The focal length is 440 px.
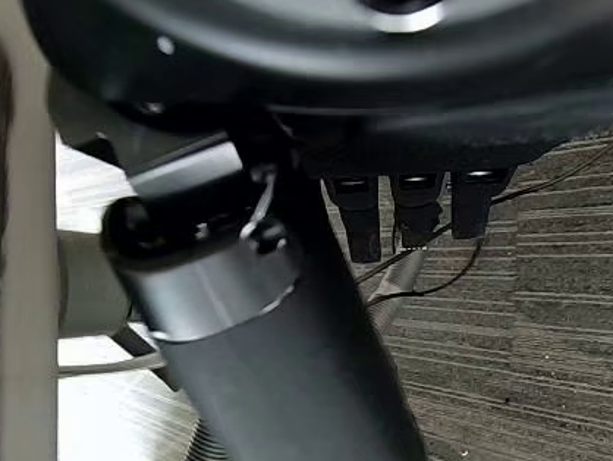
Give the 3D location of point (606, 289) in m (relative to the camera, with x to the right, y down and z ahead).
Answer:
(0.365, 0.070, 0.500)

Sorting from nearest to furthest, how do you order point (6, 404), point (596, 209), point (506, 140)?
point (506, 140)
point (6, 404)
point (596, 209)

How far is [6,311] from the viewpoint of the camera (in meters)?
0.203

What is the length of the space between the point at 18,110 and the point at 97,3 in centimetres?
18.9

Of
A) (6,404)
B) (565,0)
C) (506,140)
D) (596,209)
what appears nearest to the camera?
(565,0)

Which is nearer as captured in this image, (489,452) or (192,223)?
(192,223)

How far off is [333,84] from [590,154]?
588 millimetres

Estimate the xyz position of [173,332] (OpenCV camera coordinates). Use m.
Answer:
(-0.018, 0.014, 0.063)

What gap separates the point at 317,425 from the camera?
68mm

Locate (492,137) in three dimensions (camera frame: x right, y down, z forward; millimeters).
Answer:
(28, -14, 66)

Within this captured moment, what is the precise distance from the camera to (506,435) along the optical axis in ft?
1.848

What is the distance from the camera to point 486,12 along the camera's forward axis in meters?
0.048

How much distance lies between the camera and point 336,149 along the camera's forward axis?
0.235 feet

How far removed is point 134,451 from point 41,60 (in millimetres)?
1266

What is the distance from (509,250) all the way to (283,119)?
1.947 feet

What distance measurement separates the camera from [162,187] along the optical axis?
0.064 meters

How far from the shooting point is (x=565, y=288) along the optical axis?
53.1 centimetres

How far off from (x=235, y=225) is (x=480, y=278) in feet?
2.003

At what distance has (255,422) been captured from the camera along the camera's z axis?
0.068m

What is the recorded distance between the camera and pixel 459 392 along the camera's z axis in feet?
2.023

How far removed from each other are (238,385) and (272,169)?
0.032 metres

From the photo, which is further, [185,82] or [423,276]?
[423,276]
